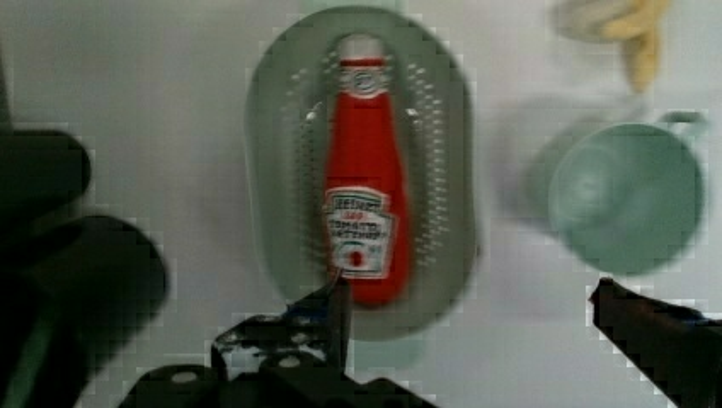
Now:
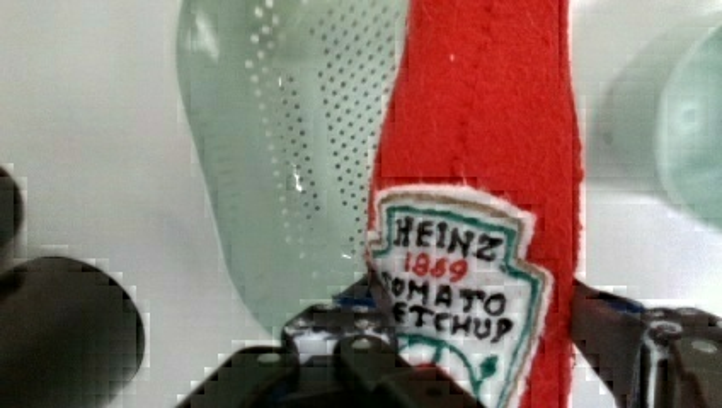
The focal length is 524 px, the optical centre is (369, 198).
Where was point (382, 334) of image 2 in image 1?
on the gripper
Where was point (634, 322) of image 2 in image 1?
on the gripper
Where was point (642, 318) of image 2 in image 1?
on the gripper
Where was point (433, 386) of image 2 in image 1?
on the gripper
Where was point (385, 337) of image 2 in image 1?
on the gripper
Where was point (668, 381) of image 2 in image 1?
on the gripper
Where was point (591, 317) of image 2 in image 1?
on the gripper
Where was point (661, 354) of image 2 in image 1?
on the gripper
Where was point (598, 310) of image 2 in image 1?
on the gripper
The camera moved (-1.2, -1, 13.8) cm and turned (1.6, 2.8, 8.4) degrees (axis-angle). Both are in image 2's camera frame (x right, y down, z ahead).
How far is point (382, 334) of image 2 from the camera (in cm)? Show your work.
Same point in image 1: it moves with the camera, so can't triangulate
Estimated depth ≈ 11.8 cm
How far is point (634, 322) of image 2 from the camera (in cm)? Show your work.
Same point in image 1: it moves with the camera, so can't triangulate
Estimated depth ≈ 12.7 cm
